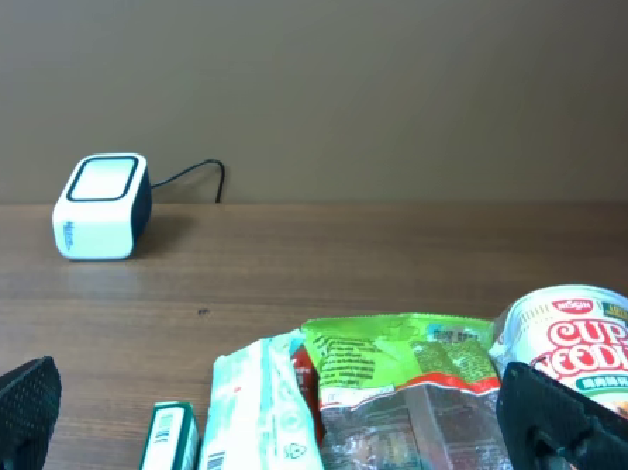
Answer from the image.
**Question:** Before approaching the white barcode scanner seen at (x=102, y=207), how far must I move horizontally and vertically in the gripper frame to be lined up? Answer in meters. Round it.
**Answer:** left: 0.19 m / down: 0.13 m

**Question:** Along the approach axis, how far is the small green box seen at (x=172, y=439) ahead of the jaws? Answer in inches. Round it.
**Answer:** 4 in

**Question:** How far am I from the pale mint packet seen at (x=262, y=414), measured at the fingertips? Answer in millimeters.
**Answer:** 185 mm

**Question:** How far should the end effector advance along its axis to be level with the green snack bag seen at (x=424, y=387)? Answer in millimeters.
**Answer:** 136 mm

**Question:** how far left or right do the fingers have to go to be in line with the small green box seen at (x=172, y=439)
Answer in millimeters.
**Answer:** left: 60 mm

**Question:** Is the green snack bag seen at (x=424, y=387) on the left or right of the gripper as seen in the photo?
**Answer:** right

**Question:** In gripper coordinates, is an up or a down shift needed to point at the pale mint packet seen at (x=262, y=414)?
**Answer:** down

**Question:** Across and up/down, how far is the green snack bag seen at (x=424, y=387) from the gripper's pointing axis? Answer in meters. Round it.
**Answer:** right: 0.09 m / down: 0.14 m

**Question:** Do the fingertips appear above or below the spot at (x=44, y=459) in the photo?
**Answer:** above

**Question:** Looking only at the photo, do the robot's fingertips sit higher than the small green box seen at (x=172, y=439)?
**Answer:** yes

